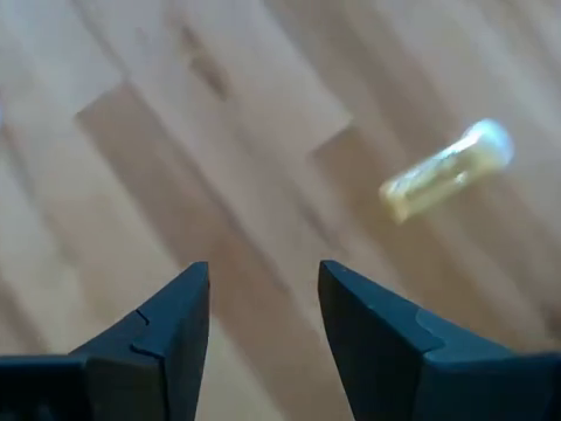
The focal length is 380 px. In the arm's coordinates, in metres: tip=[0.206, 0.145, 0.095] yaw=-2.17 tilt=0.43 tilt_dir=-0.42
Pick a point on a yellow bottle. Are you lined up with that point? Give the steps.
Yellow bottle: at (445, 172)
Spot straight below the gripper: (268, 255)
Offset right in the image ≈ 0.103 m
Offset up in the image ≈ 0.047 m
Image right, in the arm's axes = (cos(yaw), sin(yaw)) = (cos(-2.17), sin(-2.17)) = (-0.564, -0.826)
Image up, in the arm's axes = (-sin(yaw), cos(yaw)) = (0.826, -0.564)
Move = offset right × image right + offset up × image up = 0.103 × (-0.564, -0.826) + 0.047 × (0.826, -0.564) = (-0.019, -0.112) m
Target = tip + move = (0.206, 0.145) + (-0.019, -0.112) = (0.187, 0.033) m
Length of the move = √((-0.019)² + (-0.112)²) = 0.114 m
Lined up (within 0.02 m)? 0.114 ≥ 0.02, so no
